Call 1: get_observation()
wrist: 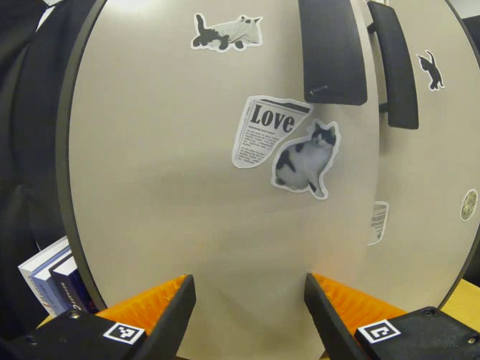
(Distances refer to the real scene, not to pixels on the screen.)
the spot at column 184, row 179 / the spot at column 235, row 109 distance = 0.060 metres.
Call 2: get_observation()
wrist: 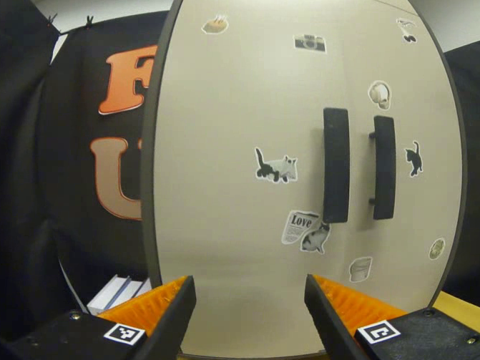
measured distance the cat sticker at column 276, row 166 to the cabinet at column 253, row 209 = 0.057 metres.
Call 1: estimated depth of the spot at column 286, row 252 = 0.150 metres.
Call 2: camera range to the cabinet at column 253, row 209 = 0.244 metres.
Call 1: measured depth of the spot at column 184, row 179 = 0.145 metres.
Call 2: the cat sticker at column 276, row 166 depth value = 0.245 metres.
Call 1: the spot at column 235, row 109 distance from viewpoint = 0.138 metres.
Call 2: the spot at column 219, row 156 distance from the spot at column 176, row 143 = 0.050 metres.
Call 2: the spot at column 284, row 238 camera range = 0.248 metres.
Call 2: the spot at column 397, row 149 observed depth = 0.255 metres.
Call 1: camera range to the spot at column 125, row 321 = 0.079 metres.
